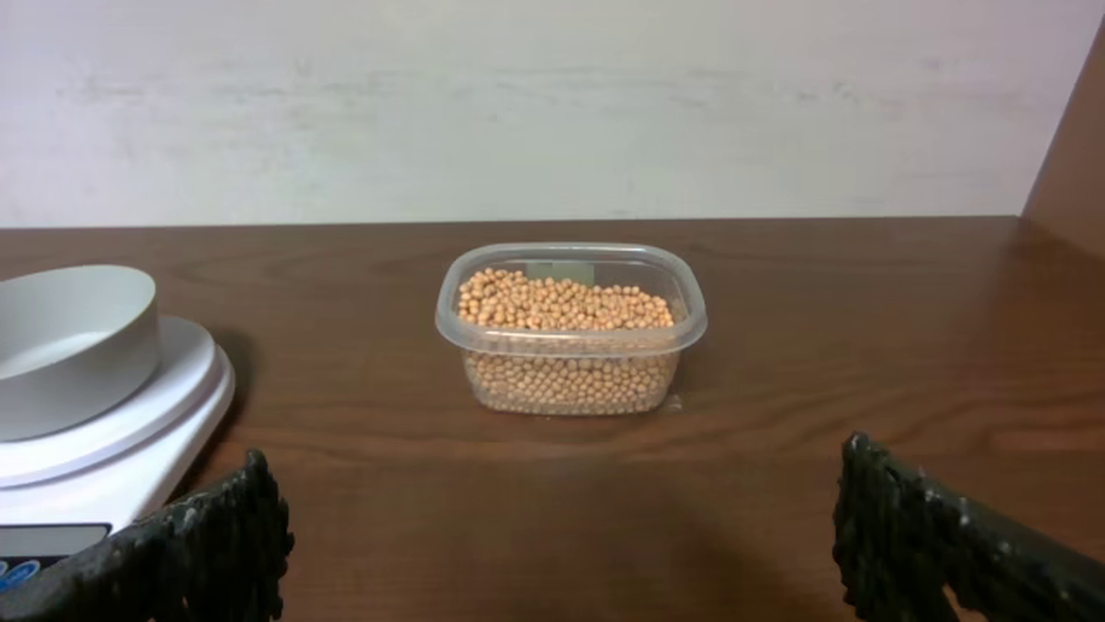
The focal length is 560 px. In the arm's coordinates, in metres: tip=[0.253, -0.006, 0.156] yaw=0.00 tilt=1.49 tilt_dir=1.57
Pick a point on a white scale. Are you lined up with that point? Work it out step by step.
White scale: pixel (90, 476)
Spot straight below the gripper: below the picture
Gap right in the picture ≈ -0.235 m
Gap up in the picture ≈ 0.140 m
Picture right, in the arm's axes = (cos(yaw), sin(yaw)) = (cos(0.00), sin(0.00)) = (1.000, 0.000)
Picture up, in the arm's axes = (-sin(yaw), cos(yaw)) = (0.000, 1.000)
Move = gap right · picture right + gap up · picture up = -0.235 · (1.000, 0.000) + 0.140 · (0.000, 1.000) = (-0.235, 0.140) m
New position = tip + move = (0.253, -0.006) + (-0.235, 0.140) = (0.018, 0.134) m
Length of the move = √((-0.235)² + 0.140²) = 0.274 m
Lined up (within 0.02 m)? 0.274 ≥ 0.02, so no
